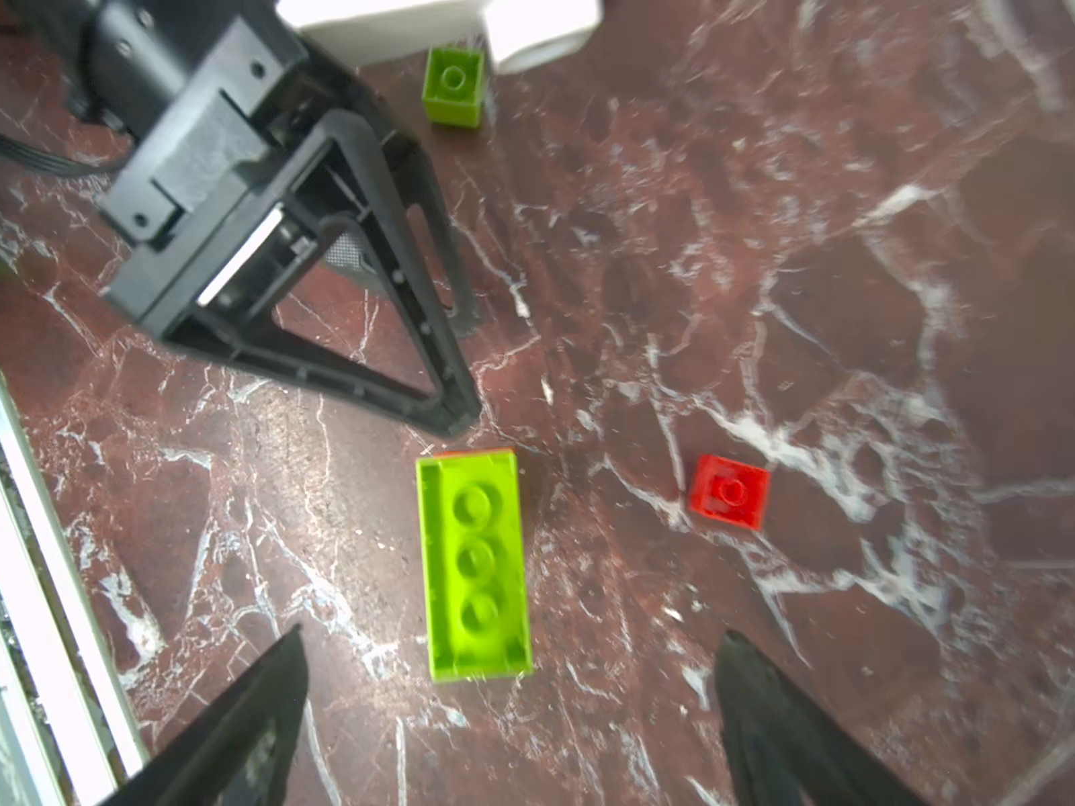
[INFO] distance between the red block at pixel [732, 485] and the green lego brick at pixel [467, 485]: 17.6 cm
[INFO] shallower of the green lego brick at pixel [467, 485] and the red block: the green lego brick
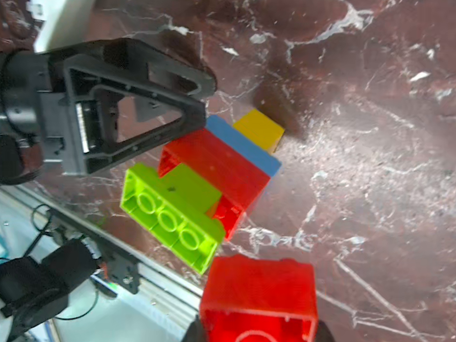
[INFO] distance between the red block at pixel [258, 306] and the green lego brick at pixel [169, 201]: 10.0 cm
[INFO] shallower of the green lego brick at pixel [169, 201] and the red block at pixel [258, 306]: the red block
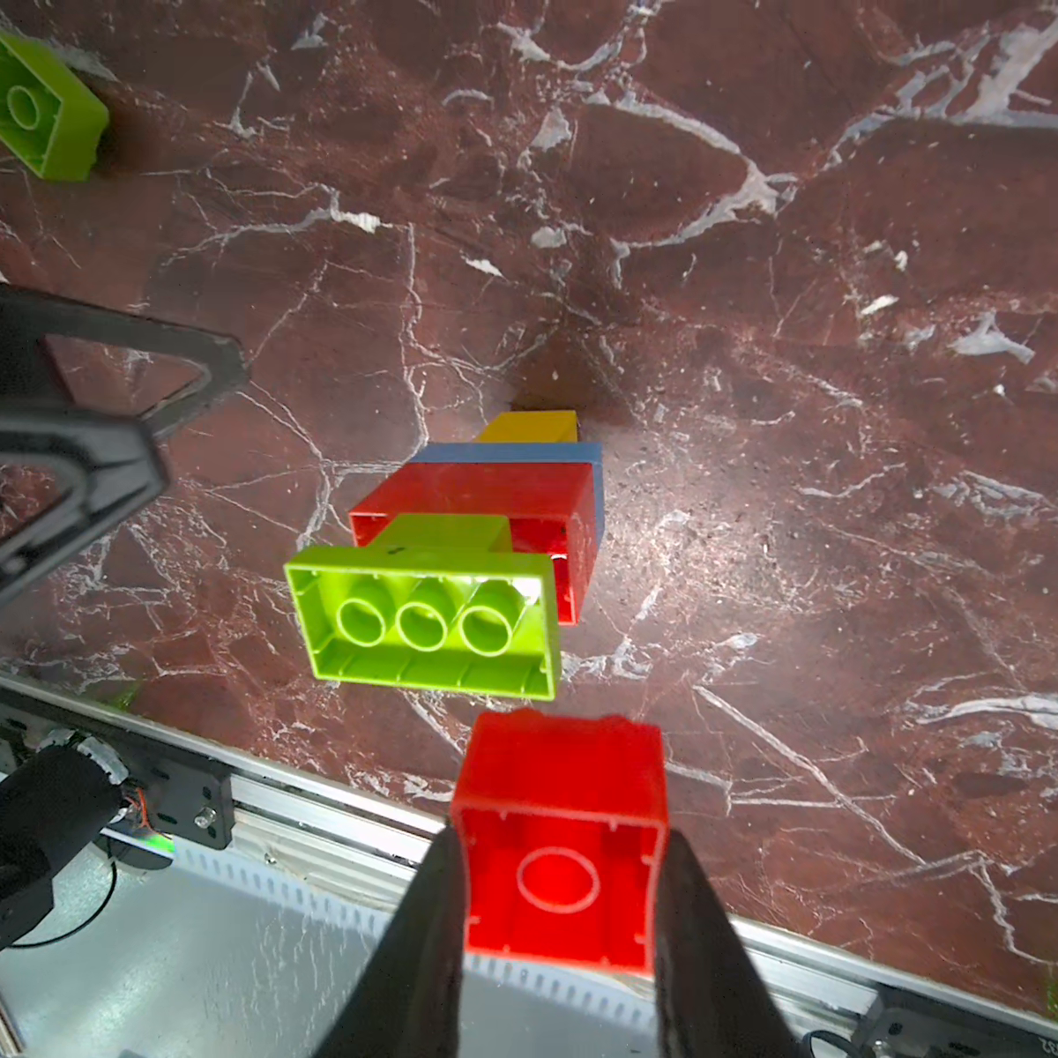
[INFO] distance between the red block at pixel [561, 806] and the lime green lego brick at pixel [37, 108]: 31.2 cm
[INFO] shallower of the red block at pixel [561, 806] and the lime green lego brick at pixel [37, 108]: the red block
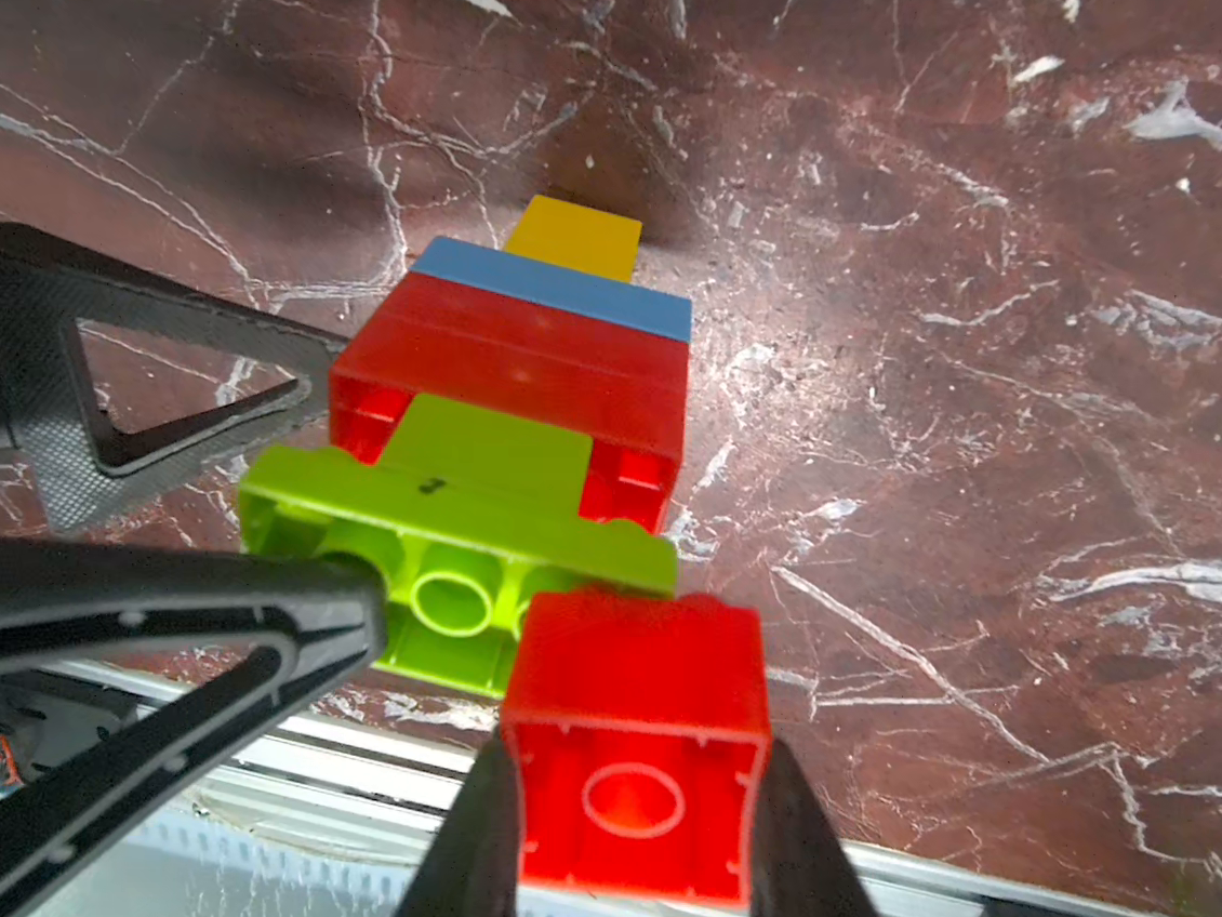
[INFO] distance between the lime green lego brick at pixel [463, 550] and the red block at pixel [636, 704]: 3.4 cm
